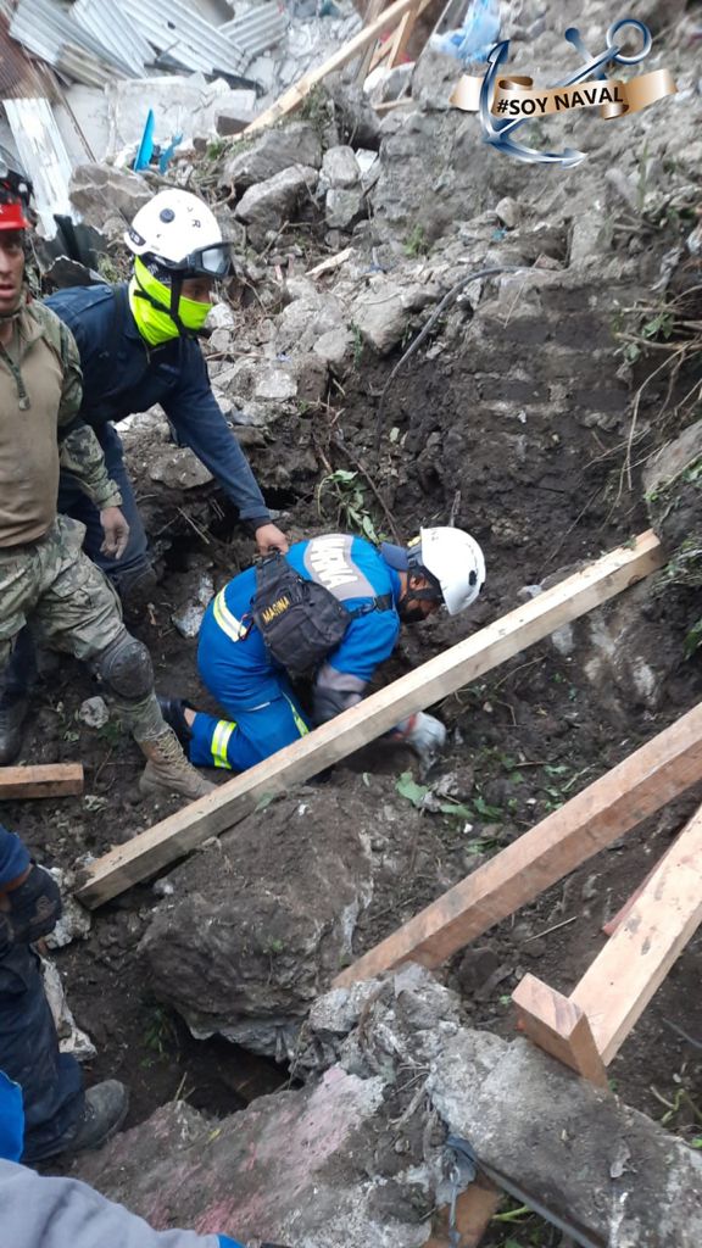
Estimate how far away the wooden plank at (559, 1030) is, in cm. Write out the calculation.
Edge pixels: (512, 1001), (605, 1067)
True span ≈ 21.3 cm
Span in pixels = √((605 − 512)² + (1067 − 1001)²) = 114 px
Focal length ≈ 830 px
Distance from the camera = focal length × true span ÷ span in pixels = 830 × 21.3 ÷ 114 = 155.1 cm
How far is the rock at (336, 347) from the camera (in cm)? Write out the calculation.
Edge pixels: (347, 329), (322, 361)
True span ≈ 24.3 cm
Span in pixels = √((347 − 322)² + (361 − 329)²) = 41 px
Distance from the camera = focal length × true span ÷ span in pixels = 830 × 24.3 ÷ 41 = 491.9 cm
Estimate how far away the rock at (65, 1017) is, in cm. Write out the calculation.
Edge pixels: (41, 957), (91, 1060)
True span ≈ 39.1 cm
Span in pixels = √((91 − 41)² + (1060 − 957)²) = 114 px
Distance from the camera = focal length × true span ÷ span in pixels = 830 × 39.1 ÷ 114 = 284.7 cm
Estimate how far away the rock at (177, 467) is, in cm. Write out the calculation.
Edge pixels: (149, 474), (212, 475)
True span ≈ 33.0 cm
Span in pixels = √((212 − 149)² + (475 − 474)²) = 63 px
Distance from the camera = focal length × true span ÷ span in pixels = 830 × 33.0 ÷ 63 = 434.8 cm
